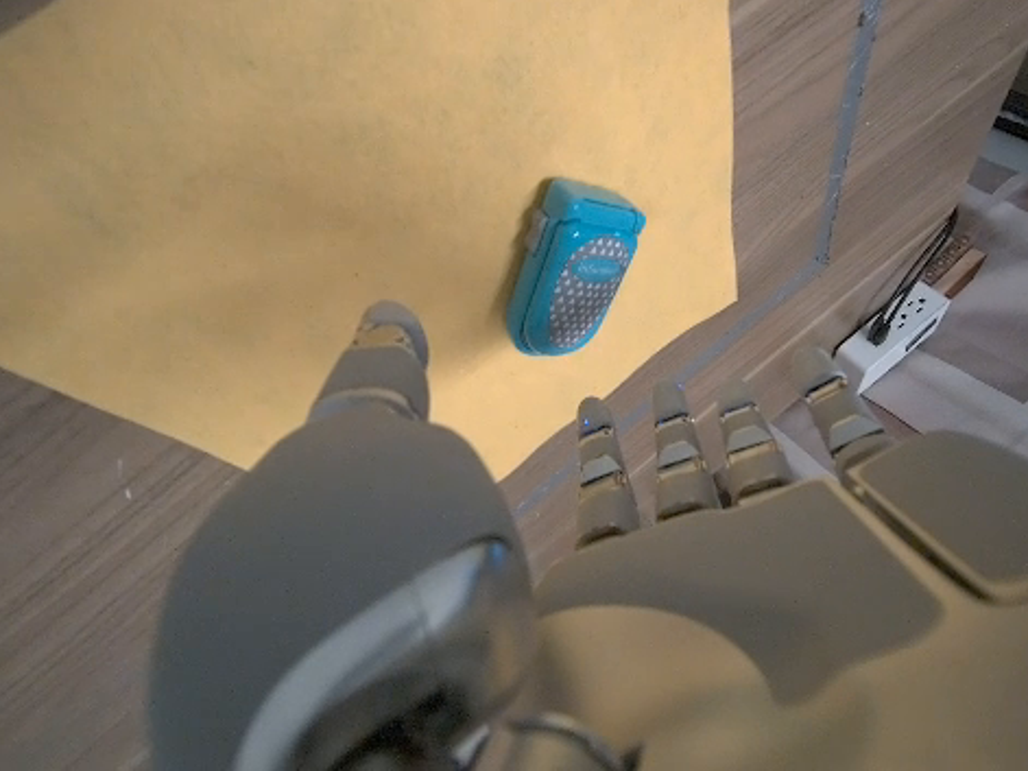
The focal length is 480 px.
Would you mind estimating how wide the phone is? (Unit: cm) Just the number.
5.5
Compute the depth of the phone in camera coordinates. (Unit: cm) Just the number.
24.1
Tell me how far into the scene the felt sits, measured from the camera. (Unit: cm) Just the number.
16.9
